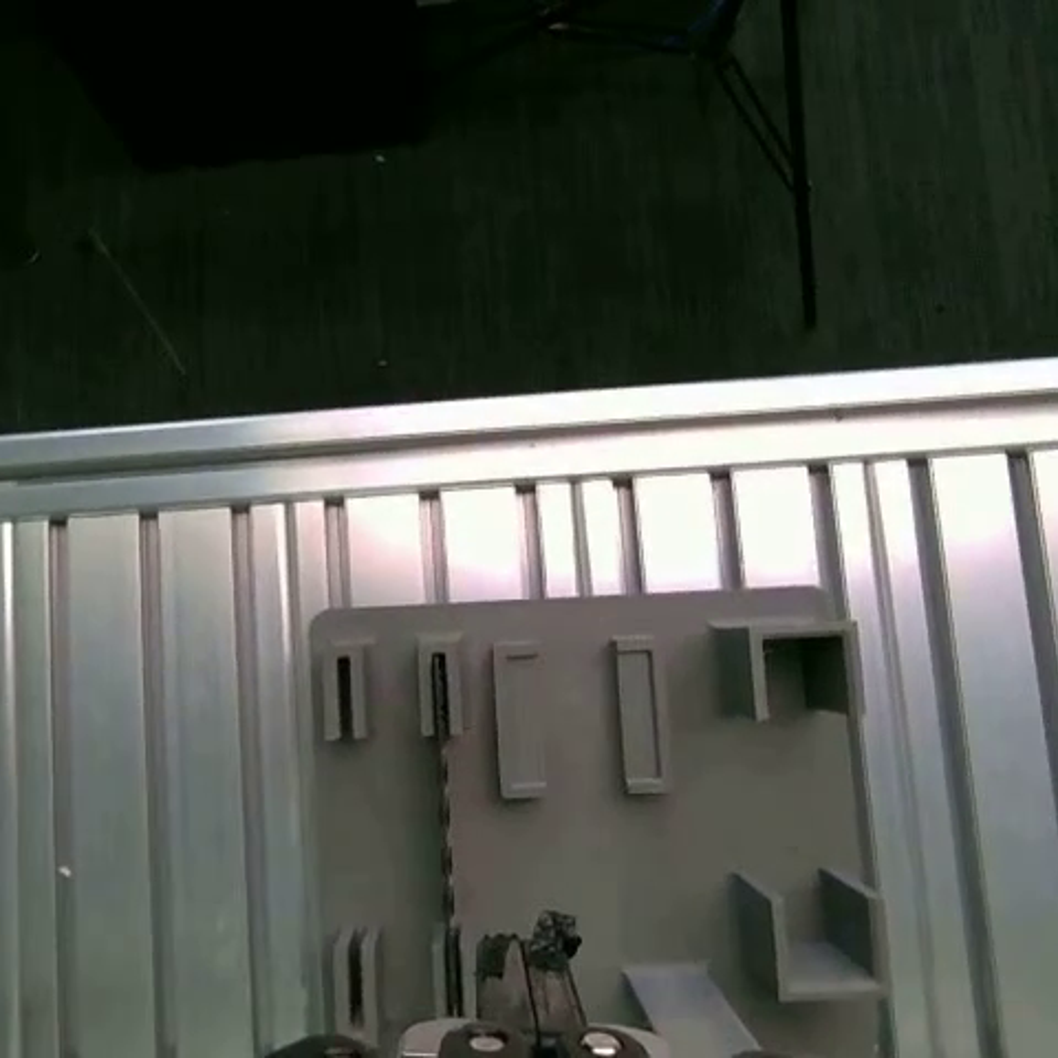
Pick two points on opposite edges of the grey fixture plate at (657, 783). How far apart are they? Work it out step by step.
Actual size ~ 22.1 cm
Opposite edges: (319, 845), (865, 819)
Apparent size = sqrt((865 - 319)**2 + (845 - 819)**2) = 547 px
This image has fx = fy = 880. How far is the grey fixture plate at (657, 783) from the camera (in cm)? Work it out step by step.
Distance from the camera = focal length * actual size / apparent size = 880 * 22.1 / 547 = 35.6 cm
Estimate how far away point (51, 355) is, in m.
1.157
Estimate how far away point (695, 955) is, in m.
0.345
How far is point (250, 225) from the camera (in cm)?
117.3
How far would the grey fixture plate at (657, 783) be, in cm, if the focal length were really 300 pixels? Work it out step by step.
Distance from the camera = focal length * actual size / apparent size = 300 * 22.1 / 547 = 12.1 cm
